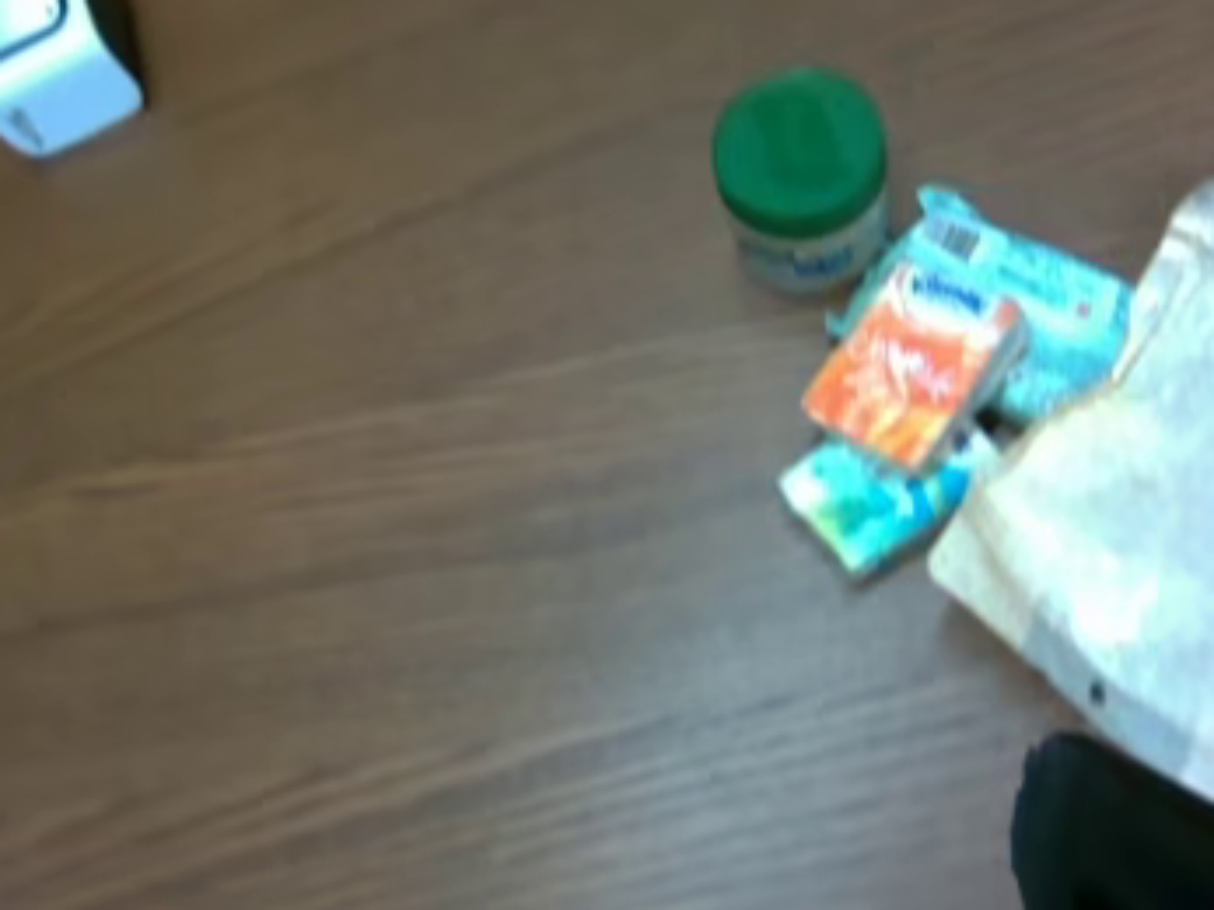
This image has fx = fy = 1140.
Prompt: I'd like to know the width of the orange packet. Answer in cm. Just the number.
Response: 5.3

